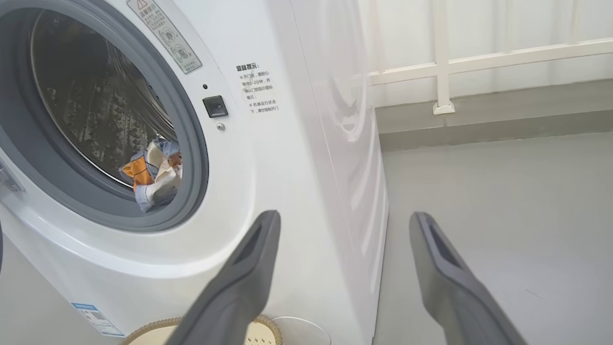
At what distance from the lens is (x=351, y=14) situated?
0.573 metres

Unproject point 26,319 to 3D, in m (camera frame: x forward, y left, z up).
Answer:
(0.882, 0.748, -0.392)

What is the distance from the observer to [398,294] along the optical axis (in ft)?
2.108

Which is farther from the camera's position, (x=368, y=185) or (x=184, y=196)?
(x=368, y=185)

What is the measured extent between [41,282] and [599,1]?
190.7 centimetres

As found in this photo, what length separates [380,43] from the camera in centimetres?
118.1

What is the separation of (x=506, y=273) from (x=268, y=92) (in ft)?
1.955

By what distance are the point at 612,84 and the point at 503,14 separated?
478mm

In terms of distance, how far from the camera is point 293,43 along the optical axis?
0.318 metres

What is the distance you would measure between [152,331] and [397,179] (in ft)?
2.475

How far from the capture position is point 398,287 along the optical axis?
65.6cm

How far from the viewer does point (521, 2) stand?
1008 mm

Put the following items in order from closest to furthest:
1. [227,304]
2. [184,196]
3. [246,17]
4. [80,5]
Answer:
[227,304], [246,17], [80,5], [184,196]

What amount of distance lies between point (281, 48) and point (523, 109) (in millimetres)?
1073

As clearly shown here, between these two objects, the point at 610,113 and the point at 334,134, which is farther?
the point at 610,113

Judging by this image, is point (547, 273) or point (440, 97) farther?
point (440, 97)

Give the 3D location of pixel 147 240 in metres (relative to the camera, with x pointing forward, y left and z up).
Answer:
(0.521, 0.247, -0.106)

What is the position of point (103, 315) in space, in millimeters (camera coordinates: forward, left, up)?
(661, 405, -287)

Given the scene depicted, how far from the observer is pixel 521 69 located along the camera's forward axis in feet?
3.790

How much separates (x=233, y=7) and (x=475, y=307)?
291 mm

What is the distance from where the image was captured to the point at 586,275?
55.6cm

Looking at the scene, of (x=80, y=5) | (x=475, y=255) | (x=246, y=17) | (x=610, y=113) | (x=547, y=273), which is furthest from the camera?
(x=610, y=113)

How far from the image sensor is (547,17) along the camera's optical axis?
1.003 meters
